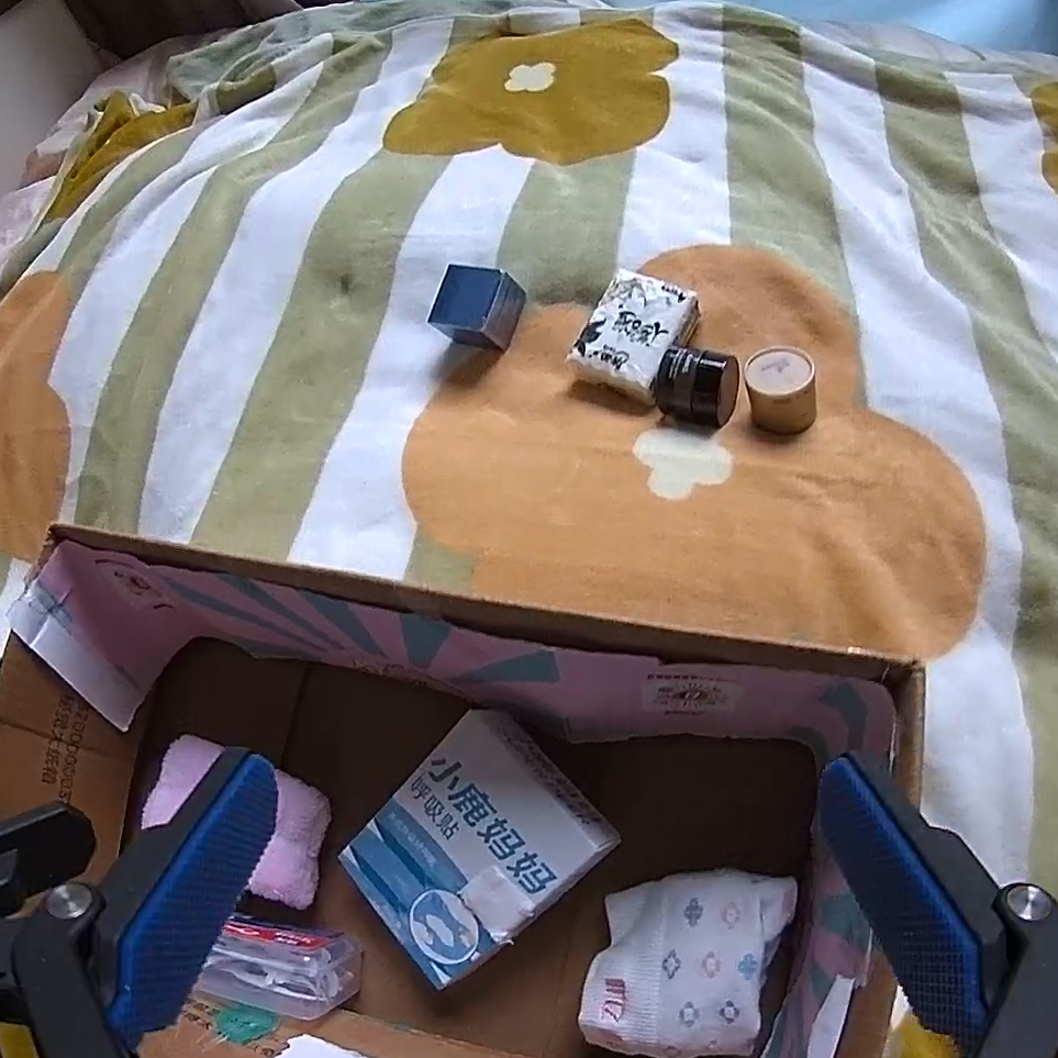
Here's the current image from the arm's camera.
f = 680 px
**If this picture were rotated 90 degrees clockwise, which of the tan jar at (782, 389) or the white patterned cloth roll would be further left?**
the white patterned cloth roll

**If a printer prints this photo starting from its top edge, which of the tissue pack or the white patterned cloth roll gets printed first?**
the tissue pack

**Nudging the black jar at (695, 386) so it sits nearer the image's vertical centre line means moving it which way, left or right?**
left

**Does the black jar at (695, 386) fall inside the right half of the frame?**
yes

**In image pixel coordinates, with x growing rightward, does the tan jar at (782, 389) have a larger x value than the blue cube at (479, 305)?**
yes

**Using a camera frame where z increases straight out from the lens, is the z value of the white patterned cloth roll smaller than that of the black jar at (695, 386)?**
yes

